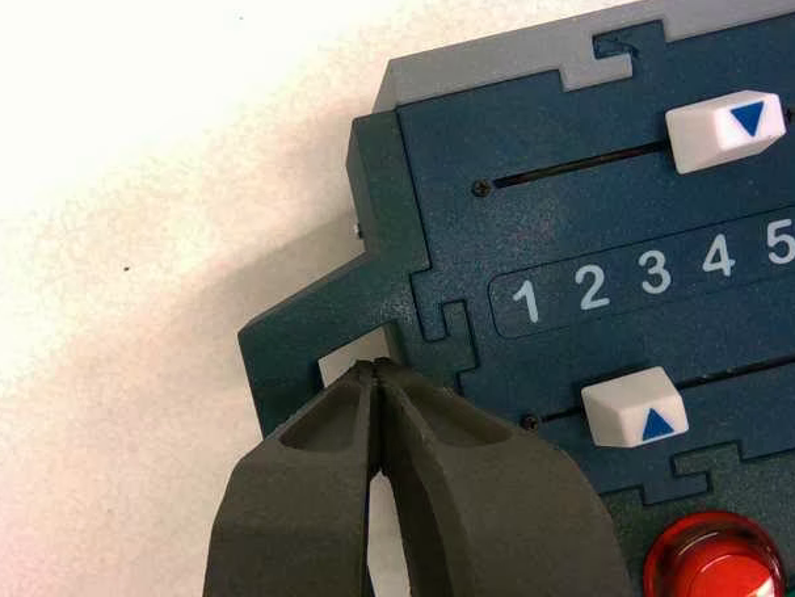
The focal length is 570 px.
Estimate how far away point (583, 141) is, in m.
0.132
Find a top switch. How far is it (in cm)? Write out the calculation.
Position in the image: (722, 130)
Edges: (718, 97), (734, 159)
Apparent size = √((734 − 718)² + (159 − 97)²) = 64 px
Actual size ≈ 1.4 cm
Distance from the camera = focal length × actual size / apparent size = 570 × 1.4 / 64 = 12.5 cm
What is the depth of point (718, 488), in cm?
14.0
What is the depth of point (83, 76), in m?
0.191
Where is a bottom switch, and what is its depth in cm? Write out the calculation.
Position in the image: (634, 406)
Edges: (625, 375), (644, 442)
Apparent size = √((644 − 625)² + (442 − 375)²) = 70 px
Actual size ≈ 1.6 cm
Distance from the camera = focal length × actual size / apparent size = 570 × 1.6 / 70 = 13.0 cm
